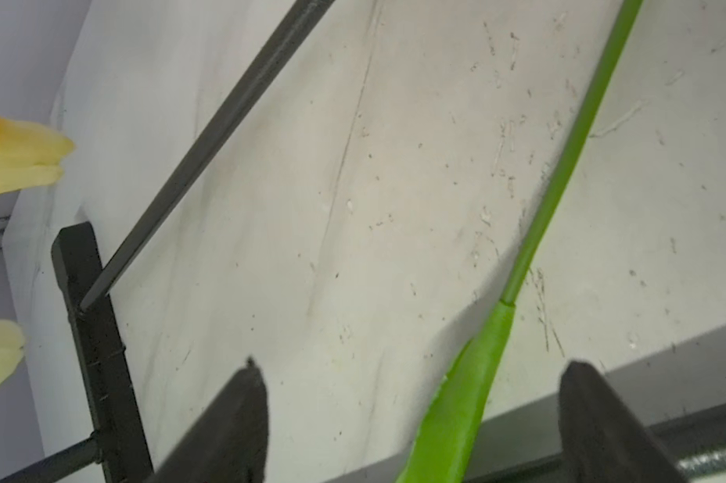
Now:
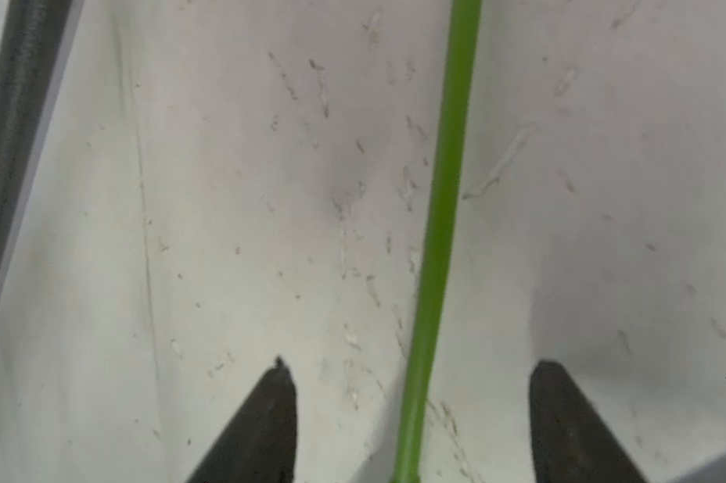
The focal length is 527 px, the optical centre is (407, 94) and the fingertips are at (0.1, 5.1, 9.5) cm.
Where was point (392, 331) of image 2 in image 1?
[516, 216]
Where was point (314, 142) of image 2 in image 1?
[498, 84]
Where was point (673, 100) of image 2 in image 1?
out of view
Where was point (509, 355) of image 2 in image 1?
[593, 243]
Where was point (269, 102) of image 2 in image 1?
[474, 53]
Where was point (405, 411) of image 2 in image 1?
[512, 269]
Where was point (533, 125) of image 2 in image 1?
[647, 100]
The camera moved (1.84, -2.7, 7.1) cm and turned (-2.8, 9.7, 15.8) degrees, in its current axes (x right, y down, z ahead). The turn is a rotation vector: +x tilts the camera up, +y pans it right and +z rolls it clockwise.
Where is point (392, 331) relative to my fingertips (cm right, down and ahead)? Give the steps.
Same point in image 1: (516, 216)
Lens distortion: small
Without the rotation = (516, 216) rotated by (2.8, -9.7, -15.8) degrees = (450, 166)
Disparity in y = 166 - 331 = -165 px
Pixels from centre = 166 - 94 = 72 px
Depth = (focal length × move down - pixels from centre × move ahead) / disparity = (527 × (-2.7) - 72 × 7.1) / (-165) = (-1422.9 - 511.2) / (-165) = -1934.1 / (-165) = 11.7 cm
Right of the camera ≈ -0.3 cm
Down from the camera ≈ 4.9 cm
From the fingertips = (right, down, depth) - fingertips = (-0.3, 4.9, 11.7) - (0.1, 5.1, 9.5) = (-0.4, -0.2, 2.2) cm
Between the fingers? no
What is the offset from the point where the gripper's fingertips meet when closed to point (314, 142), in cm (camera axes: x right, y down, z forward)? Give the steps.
Same point in image 1: (498, 84)
Lens distortion: small
Without the rotation = (498, 84) rotated by (2.8, -9.7, -15.8) degrees = (400, 47)
Disparity in y = 47 - 142 = -95 px
Pixels from centre = 47 - 94 = -47 px
Depth = (focal length × move down - pixels from centre × move ahead) / disparity = (527 × (-2.7) - (-47) × 7.1) / (-95) = (-1422.9 - (-333.7)) / (-95) = -1089.2 / (-95) = 11.5 cm
Right of the camera = (x - centre x) × depth / focal length = (314 - 407) × 11.5 / 527 = -2.0 cm
Down from the camera = (y - centre y) × depth / focal length = (142 - 94) × 11.5 / 527 = 1.0 cm
From the fingertips = (right, down, depth) - fingertips = (-2.0, 1.0, 11.5) - (0.1, 5.1, 9.5) = (-2.1, -4.1, 2.0) cm
Between the fingers? no
